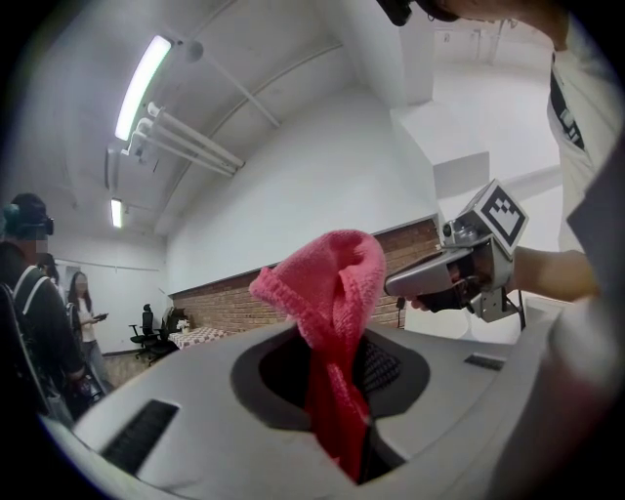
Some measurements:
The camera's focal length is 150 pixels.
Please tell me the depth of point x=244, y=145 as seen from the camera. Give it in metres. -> Around 1.655m.
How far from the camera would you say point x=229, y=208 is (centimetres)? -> Looks like 162.4cm.
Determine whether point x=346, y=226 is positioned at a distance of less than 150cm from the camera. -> Yep
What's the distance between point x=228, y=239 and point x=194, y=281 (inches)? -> ~46.0in
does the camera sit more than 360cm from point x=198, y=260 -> Nope
